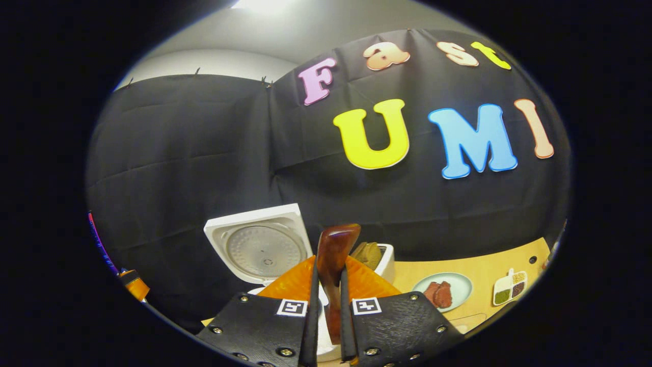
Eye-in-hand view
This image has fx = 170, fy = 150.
Query: The wooden spoon seen at x=333, y=265 is how far from the camera?
Options: 4.9 centimeters | 10.0 centimeters | 20.2 centimeters
Result: 10.0 centimeters
Query: Any idea how far pixel x=403, y=82 is from pixel x=263, y=299?
Options: 81.2 centimeters | 136.1 centimeters
Result: 81.2 centimeters
Query: Where along the depth axis is pixel x=428, y=127, counting from the camera?
Options: 49.8 centimeters | 27.0 centimeters | 14.6 centimeters
Result: 49.8 centimeters
Query: Work out how far pixel x=403, y=82 is from the camera's viewpoint.
Options: 51.0 centimeters | 91.2 centimeters
Result: 51.0 centimeters
Query: how far away is pixel x=211, y=137 from the camera in this shot
Options: 125.2 centimeters | 192.6 centimeters | 81.4 centimeters | 52.9 centimeters
Result: 81.4 centimeters
Query: What depth does the camera see pixel x=263, y=299 at?
Options: 2.8 centimeters | 6.2 centimeters
Result: 6.2 centimeters
Query: distance camera pixel x=331, y=204
Options: 78.3 centimeters | 35.8 centimeters
Result: 78.3 centimeters
Query: Looking at this photo, what's the depth of pixel x=395, y=180?
Options: 60.8 centimeters | 39.4 centimeters
Result: 60.8 centimeters
